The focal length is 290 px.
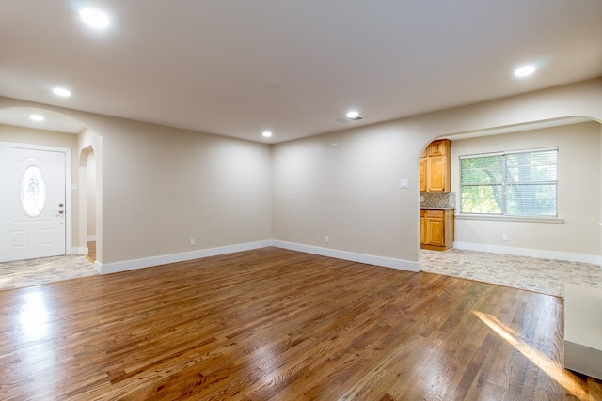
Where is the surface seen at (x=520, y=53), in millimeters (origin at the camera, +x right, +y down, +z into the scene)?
(1962, -1319, 2564)

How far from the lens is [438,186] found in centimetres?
643

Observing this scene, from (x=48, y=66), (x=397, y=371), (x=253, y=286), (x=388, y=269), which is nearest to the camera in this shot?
(x=397, y=371)

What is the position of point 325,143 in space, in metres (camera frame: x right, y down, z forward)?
(0.50, -1.16, 5.81)

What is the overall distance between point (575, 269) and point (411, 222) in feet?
9.06

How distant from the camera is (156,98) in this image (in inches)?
146

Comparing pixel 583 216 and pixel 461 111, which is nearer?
pixel 461 111

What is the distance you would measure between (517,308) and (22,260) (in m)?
7.81

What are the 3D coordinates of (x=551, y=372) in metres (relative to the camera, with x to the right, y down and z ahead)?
(1.71, 1.17, 1.96)

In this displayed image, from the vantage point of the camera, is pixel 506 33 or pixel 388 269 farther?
pixel 388 269

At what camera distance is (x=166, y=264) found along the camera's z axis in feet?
16.7

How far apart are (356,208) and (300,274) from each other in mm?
1724

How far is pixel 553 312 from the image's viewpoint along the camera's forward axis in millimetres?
2951

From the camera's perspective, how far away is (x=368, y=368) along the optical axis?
2.00 metres

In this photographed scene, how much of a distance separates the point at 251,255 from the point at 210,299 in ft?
7.87

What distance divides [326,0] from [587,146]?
230 inches

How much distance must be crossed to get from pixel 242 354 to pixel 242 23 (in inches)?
97.8

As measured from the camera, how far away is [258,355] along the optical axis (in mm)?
2162

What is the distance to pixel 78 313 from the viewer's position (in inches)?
116

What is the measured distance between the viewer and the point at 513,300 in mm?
3271

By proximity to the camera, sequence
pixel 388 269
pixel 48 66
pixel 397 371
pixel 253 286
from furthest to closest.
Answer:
pixel 388 269 → pixel 253 286 → pixel 48 66 → pixel 397 371

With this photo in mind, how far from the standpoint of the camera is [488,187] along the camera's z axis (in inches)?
245

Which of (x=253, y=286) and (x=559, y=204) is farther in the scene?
(x=559, y=204)
